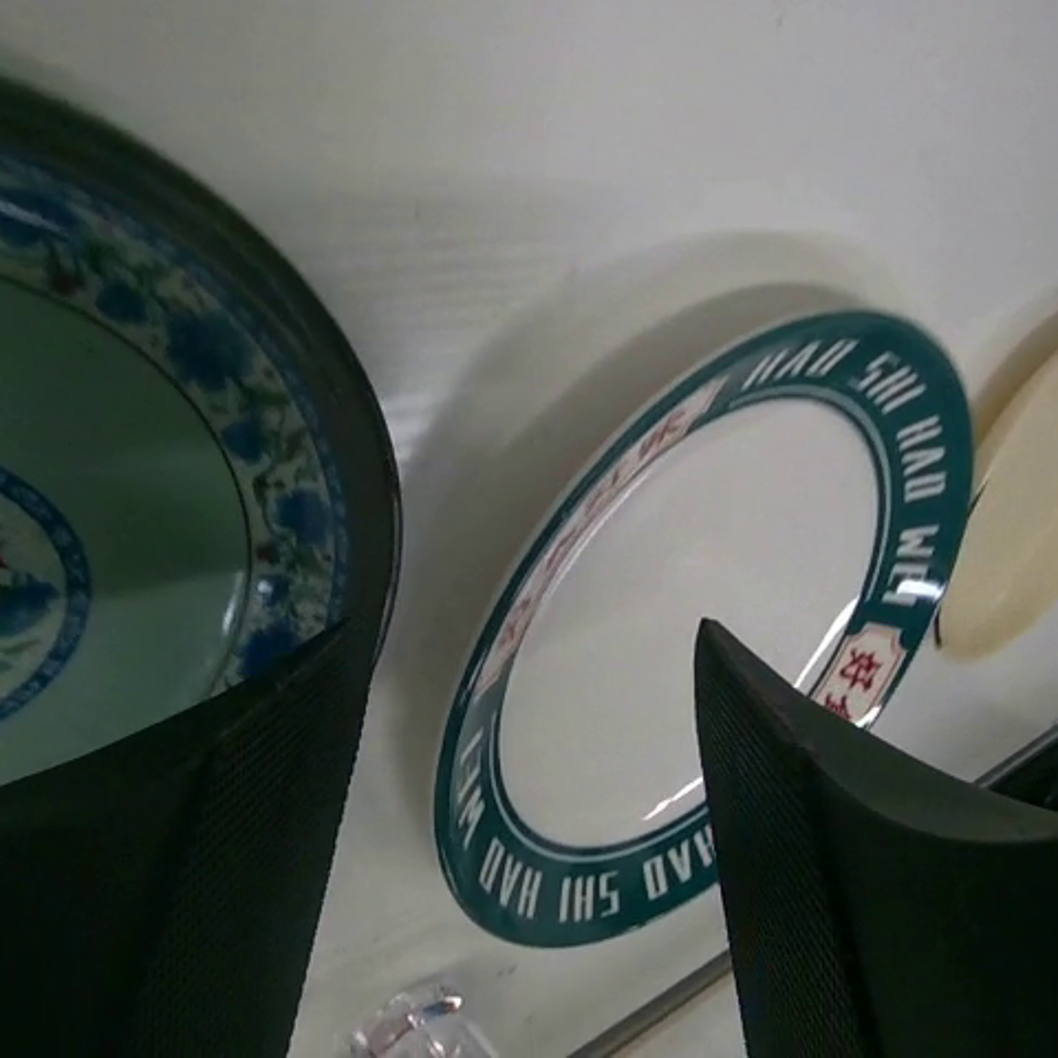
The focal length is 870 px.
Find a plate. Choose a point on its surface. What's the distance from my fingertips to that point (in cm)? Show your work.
Where the fingertips would meet: pixel (526, 634), depth ≈ 14.9 cm
Plate: pixel (785, 494), depth ≈ 24.8 cm
Forward = object depth − fingertip depth = 24.8 − 14.9 = 9.9 cm
Right of the fingertips ≈ 7.0 cm
Down from the fingertips ≈ -2.9 cm
Straight-line distance = √(forward² + right² + down²) = √(9.9² + 7.0² + (-2.9)²) = 12.5 cm
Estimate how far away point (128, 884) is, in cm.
6.6
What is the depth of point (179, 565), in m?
0.148
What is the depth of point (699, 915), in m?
0.359
